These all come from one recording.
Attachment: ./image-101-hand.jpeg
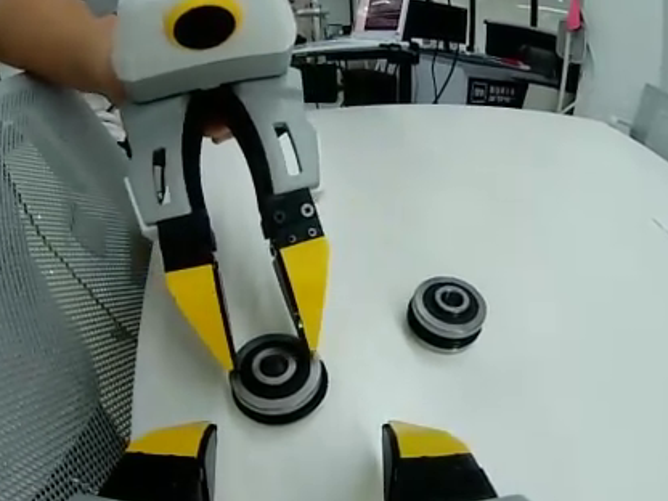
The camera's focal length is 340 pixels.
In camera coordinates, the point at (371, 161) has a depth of 370 millimetres.
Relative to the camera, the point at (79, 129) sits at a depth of 221 millimetres.
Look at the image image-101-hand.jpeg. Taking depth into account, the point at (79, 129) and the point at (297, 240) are 243 millimetres apart.
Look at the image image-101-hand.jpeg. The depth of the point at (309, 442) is 131 millimetres.
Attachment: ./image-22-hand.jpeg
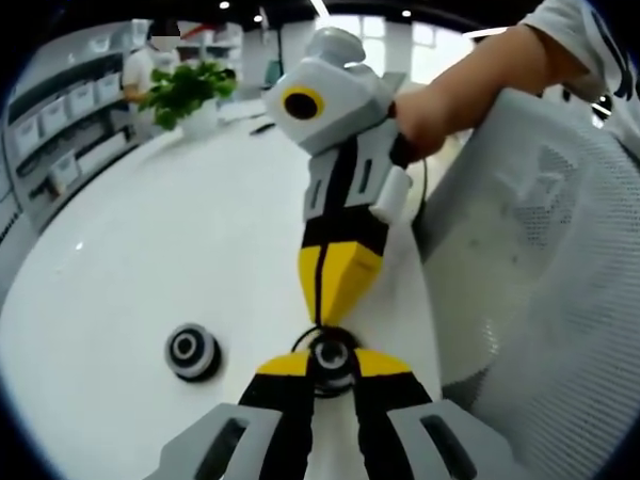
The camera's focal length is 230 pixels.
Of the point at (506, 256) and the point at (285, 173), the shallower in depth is the point at (506, 256).
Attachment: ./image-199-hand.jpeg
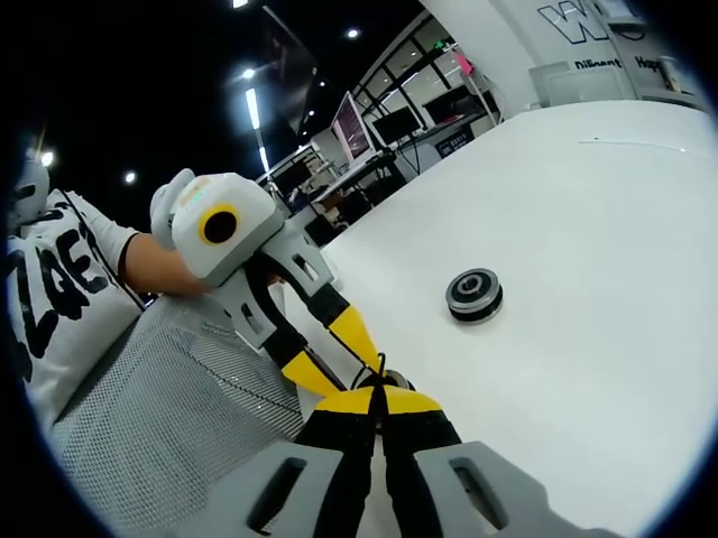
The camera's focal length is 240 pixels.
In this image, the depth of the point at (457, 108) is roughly 1953 millimetres.
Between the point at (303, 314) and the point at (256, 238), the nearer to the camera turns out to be the point at (256, 238).
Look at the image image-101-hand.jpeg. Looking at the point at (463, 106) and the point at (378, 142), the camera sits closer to the point at (378, 142).
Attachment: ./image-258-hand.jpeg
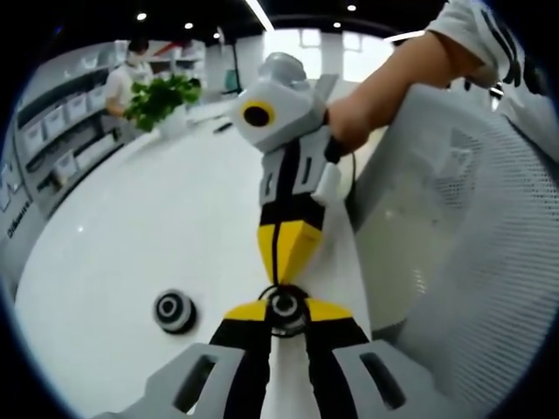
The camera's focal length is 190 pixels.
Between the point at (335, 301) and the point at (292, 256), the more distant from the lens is the point at (335, 301).
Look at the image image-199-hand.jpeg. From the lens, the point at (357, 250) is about 424 millimetres away.
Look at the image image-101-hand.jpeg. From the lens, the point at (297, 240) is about 140 millimetres away.
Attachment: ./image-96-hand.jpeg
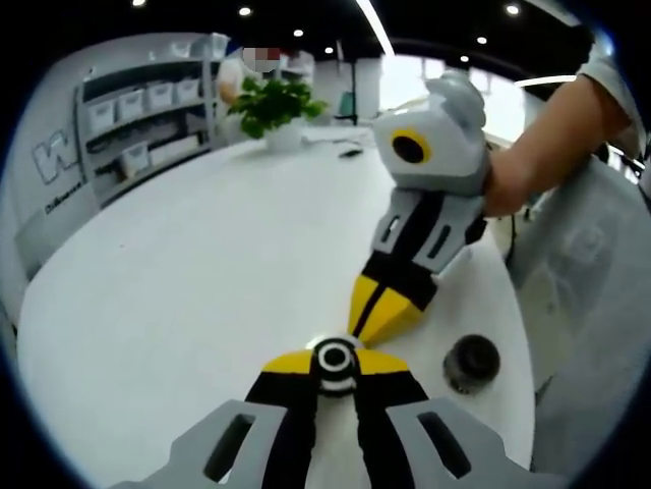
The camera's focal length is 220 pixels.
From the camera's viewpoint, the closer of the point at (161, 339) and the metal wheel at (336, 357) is the metal wheel at (336, 357).
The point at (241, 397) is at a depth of 110 millimetres.
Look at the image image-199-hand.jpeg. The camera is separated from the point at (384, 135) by 2293 millimetres.
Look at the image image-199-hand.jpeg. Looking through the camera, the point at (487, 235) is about 227 millimetres away.
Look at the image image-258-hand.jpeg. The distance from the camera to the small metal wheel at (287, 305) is 125 millimetres.
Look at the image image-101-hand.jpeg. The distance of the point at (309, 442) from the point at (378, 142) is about 375 millimetres.
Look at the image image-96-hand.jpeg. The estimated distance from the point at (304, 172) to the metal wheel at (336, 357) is 459 millimetres.
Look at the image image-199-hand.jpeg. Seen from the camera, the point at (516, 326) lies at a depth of 131 millimetres.
